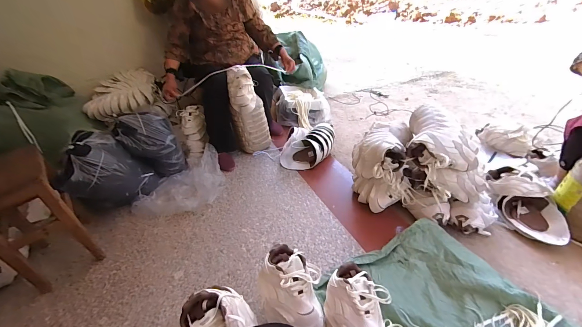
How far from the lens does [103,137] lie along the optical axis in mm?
1202

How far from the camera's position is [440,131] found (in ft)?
3.112

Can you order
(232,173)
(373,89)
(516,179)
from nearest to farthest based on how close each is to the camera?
(516,179)
(232,173)
(373,89)

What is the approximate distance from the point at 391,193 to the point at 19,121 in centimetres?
179.0

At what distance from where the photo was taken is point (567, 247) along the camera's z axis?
3.242ft

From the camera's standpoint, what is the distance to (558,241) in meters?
0.969

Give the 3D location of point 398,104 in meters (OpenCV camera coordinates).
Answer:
(0.823, -0.453, 2.115)

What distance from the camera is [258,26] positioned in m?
1.666

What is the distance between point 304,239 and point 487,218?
66.6cm

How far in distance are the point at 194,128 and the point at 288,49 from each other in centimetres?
111.1

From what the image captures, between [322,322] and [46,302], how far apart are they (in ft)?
2.937

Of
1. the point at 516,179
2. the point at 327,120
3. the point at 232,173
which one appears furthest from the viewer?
the point at 327,120

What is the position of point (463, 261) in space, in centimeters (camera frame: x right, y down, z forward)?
(51.8, 29.5, 83.2)

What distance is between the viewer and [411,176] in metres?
1.073

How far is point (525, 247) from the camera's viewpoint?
990 mm

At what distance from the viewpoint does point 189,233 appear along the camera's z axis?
111.4 cm

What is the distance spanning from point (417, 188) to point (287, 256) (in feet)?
2.006

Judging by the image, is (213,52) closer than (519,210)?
No

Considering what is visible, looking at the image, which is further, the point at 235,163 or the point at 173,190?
the point at 235,163

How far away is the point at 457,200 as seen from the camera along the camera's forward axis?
1.027 meters

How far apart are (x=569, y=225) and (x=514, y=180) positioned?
220 mm

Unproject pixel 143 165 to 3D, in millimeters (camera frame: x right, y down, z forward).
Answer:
(-691, 9, 1296)

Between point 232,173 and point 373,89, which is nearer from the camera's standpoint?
point 232,173
